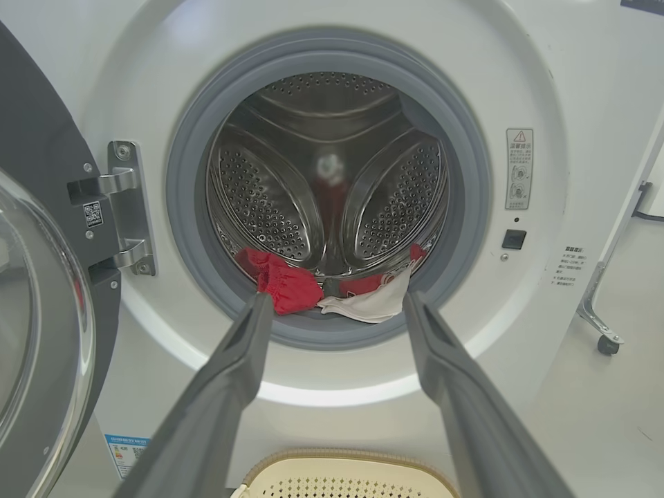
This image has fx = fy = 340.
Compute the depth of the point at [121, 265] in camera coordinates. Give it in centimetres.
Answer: approx. 33.6cm
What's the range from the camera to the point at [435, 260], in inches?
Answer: approx. 14.6in
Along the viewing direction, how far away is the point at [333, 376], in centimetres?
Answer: approx. 41.3cm
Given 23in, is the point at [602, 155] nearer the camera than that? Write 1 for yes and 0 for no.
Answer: 1
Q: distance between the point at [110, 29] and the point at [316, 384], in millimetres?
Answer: approx. 412mm
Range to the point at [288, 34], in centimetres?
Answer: approx. 27.7cm
